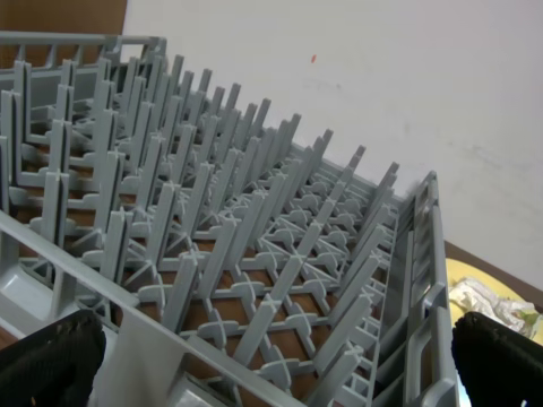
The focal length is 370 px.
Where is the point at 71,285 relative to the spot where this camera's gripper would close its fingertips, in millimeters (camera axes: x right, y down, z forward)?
(-102, 8, 93)

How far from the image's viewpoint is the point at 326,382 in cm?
22.4

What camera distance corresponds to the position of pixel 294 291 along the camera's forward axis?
1.131 feet

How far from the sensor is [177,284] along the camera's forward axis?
226 millimetres

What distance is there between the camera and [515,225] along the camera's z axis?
55.0cm

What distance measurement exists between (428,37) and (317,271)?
14.75 inches

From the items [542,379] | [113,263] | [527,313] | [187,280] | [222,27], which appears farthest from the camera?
[222,27]

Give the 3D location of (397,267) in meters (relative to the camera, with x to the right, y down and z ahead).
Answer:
(0.141, 0.072, 0.410)

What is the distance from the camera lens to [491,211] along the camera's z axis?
555 millimetres

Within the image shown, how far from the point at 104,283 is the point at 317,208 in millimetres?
341

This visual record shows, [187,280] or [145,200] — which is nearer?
[187,280]

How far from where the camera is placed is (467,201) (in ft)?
1.845

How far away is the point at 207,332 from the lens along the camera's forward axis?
0.859 feet

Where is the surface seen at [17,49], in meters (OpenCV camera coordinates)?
(-0.282, -0.171, 0.406)

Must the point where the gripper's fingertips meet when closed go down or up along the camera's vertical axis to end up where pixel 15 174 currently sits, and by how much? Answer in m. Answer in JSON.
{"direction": "up", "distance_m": 0.061}

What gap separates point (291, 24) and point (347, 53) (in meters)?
0.100

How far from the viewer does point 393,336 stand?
30.3cm

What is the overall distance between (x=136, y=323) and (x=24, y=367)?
102 millimetres

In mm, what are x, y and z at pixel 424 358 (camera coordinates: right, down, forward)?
(102, 103, 241)

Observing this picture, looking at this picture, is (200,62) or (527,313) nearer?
(527,313)

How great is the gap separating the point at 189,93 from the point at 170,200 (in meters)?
0.401

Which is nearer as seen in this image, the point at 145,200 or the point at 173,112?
the point at 145,200

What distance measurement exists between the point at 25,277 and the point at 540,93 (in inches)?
23.70

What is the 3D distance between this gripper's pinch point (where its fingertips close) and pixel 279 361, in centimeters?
18.3

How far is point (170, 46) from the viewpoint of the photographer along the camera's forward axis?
2.123ft

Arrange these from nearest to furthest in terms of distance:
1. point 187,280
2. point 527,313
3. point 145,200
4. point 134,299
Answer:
1. point 134,299
2. point 187,280
3. point 145,200
4. point 527,313

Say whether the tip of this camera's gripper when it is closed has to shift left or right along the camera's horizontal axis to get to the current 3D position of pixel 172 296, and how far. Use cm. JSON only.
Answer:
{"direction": "left", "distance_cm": 6.2}
